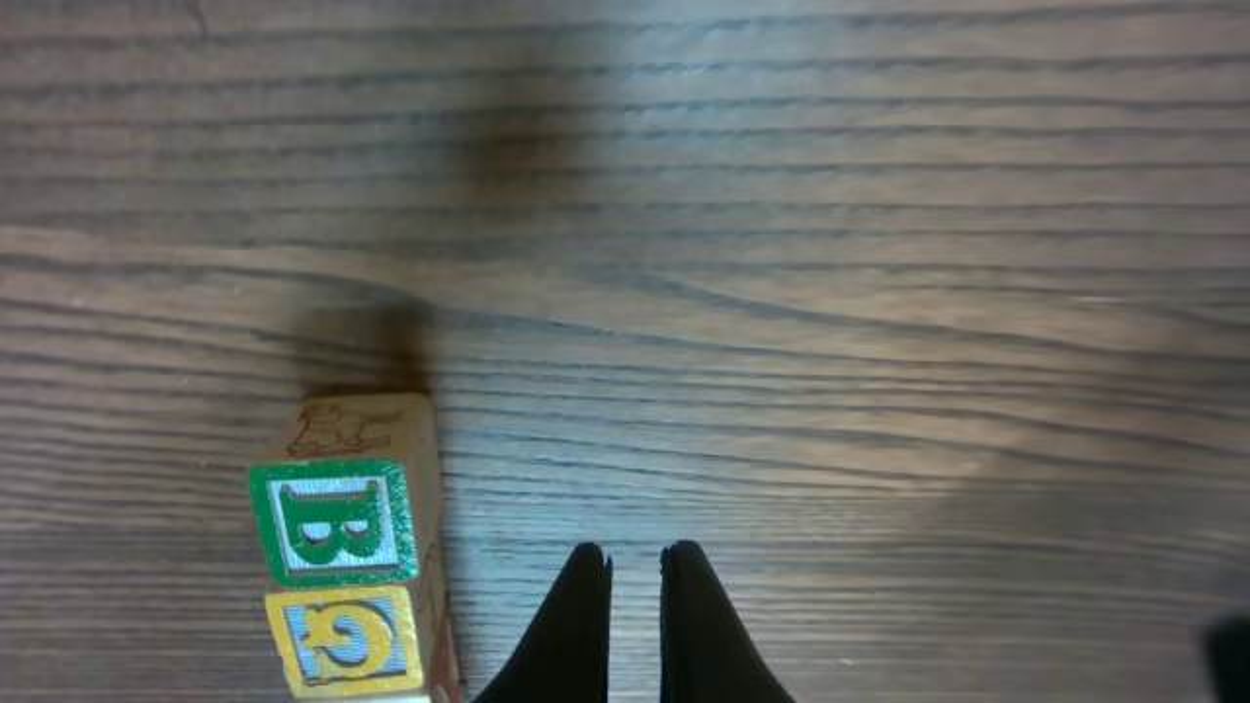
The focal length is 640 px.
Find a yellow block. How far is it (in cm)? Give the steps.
Location: (344, 627)
Edge pixels: (279, 646), (415, 636)
Size in the image = sqrt((415 - 279)^2 + (646 - 636)^2) = 136 px
Real size ≈ 2.9 cm
Distance from the camera = focal length * real size / size in the image = 640 * 2.9 / 136 = 13.6 cm
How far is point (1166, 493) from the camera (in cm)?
18.3
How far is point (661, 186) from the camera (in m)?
0.14
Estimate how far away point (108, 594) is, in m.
0.16
